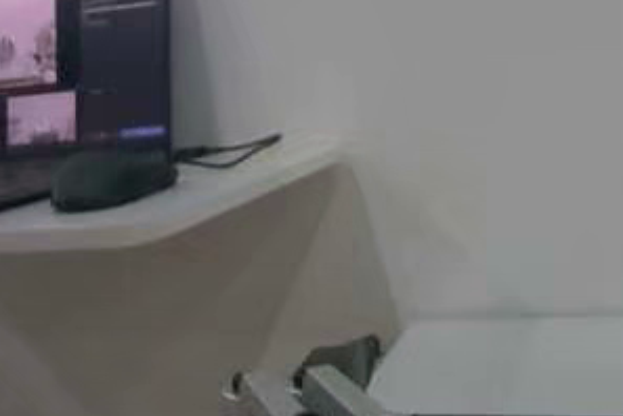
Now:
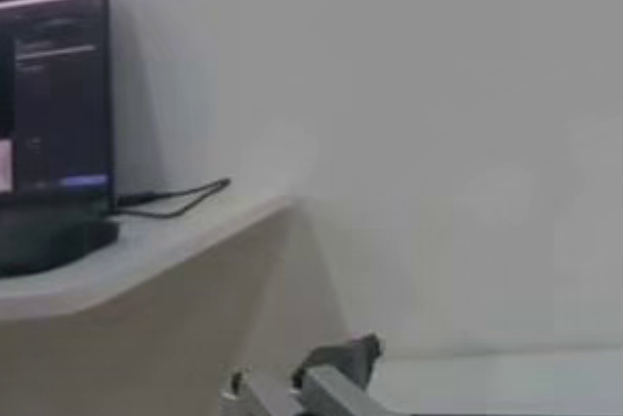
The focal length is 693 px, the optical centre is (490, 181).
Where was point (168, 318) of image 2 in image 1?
[219, 269]
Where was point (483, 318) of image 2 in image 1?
[525, 280]
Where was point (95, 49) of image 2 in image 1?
[156, 4]
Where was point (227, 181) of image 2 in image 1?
[278, 137]
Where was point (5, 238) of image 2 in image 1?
[74, 173]
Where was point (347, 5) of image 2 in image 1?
out of view
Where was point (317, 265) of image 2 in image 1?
[363, 223]
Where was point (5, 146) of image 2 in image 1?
[70, 97]
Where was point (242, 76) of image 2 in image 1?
[295, 34]
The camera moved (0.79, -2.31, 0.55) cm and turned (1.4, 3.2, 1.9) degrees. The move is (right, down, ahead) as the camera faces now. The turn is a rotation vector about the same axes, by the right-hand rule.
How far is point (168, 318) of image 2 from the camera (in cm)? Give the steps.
Match in image 1: (219, 269)
Lens distortion: small
Without the rotation = (219, 269) rotated by (-1.4, -3.2, -1.9) degrees = (176, 298)
Disparity in y = 298 − 318 = -20 px
Pixels from centre = 298 − 181 = 117 px
Depth = (focal length × move down − pixels from centre × move ahead) ÷ disparity = (693 × (-2.31) − 117 × 0.55) ÷ (-20) = (-1600.83 − 64.35) ÷ (-20) = -1665.18 ÷ (-20) = 83.3 cm
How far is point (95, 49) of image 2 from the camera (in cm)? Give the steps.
Match in image 1: (156, 4)
Lens distortion: small
Without the rotation = (156, 4) rotated by (-1.4, -3.2, -1.9) degrees = (103, 29)
Disparity in y = 29 − 49 = -20 px
Pixels from centre = 29 − 181 = -152 px
Depth = (focal length × move down − pixels from centre × move ahead) ÷ disparity = (693 × (-2.31) − (-152) × 0.55) ÷ (-20) = (-1600.83 − (-83.6)) ÷ (-20) = -1517.23 ÷ (-20) = 75.9 cm
